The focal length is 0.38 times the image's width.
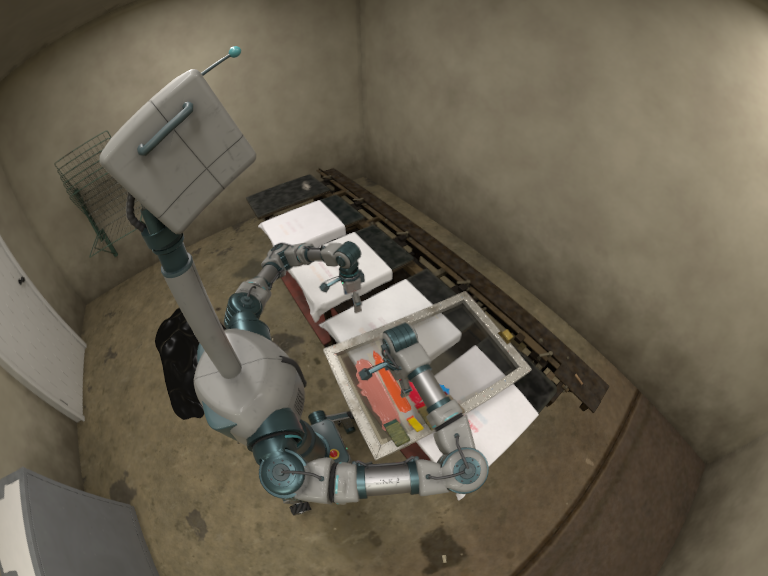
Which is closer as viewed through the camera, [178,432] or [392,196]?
[178,432]

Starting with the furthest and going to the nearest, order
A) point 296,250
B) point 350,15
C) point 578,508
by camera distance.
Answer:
point 350,15 → point 578,508 → point 296,250

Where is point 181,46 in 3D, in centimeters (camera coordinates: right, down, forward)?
(-177.6, -211.8, 148.7)

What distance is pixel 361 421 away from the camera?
2.776 feet

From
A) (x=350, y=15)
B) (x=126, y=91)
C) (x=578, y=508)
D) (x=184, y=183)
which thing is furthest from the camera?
(x=350, y=15)

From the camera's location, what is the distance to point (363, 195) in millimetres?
1902

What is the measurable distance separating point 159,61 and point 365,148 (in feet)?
8.602

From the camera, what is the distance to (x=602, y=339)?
1792 millimetres

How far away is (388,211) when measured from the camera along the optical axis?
175.9 centimetres

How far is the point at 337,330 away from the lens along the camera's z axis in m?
1.114

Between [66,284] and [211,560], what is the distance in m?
3.098

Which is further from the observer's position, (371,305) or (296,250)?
(371,305)

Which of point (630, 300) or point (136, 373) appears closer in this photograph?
point (630, 300)

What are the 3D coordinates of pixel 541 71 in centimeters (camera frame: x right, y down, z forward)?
(99.6, -136.9, 130.2)

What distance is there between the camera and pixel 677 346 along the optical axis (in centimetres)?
121.8

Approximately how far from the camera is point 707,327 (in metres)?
0.987

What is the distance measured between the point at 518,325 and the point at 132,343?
2.911 m

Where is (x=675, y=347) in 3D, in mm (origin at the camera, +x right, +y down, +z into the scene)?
(1954, 399, 1234)

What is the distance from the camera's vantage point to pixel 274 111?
2486 mm

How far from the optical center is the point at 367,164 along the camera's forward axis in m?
3.555

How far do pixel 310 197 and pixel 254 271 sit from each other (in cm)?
104.4

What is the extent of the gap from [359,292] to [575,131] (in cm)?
162.5

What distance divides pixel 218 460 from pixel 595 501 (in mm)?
2326
